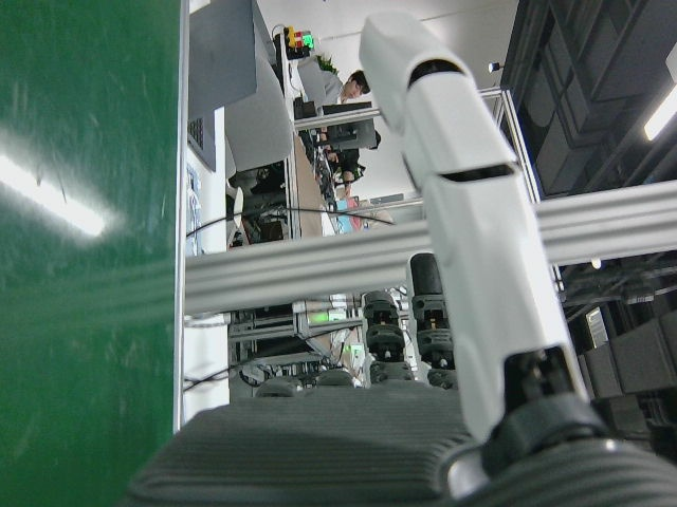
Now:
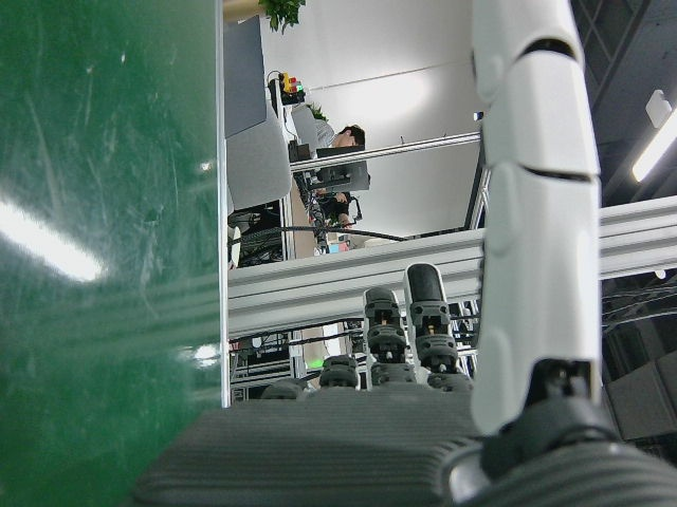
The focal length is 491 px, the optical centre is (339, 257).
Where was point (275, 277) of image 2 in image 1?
[245, 262]
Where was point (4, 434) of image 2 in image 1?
out of view
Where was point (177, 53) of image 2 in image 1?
[134, 80]
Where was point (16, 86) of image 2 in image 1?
out of view
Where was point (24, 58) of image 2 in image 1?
out of view
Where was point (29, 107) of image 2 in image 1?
out of view
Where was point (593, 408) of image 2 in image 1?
on the gripper
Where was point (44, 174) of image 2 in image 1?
out of view
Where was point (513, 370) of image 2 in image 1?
on the gripper
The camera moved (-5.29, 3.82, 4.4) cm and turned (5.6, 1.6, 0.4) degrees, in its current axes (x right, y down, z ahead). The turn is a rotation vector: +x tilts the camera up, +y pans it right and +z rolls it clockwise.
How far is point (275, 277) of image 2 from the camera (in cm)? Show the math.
Same point in image 1: (245, 262)
Lens distortion: small
Corrected for the turn = (245, 262) rotated by (-5.6, -1.6, -0.4) degrees = (230, 311)
Shift in x = 230 - 275 = -45 px
Pixels from centre = 230 - 339 = -109 px
Depth = (focal length * move right - pixels from centre * move ahead) / shift = (491 * (-5.29) - (-109) * 4.4) / (-45) = (-2597.39 - (-479.6)) / (-45) = -2117.79 / (-45) = 47.1 cm
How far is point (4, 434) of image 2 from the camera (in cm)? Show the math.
Same point in image 1: out of view, so can't triangulate
Depth by eye ≈ 11.6 cm
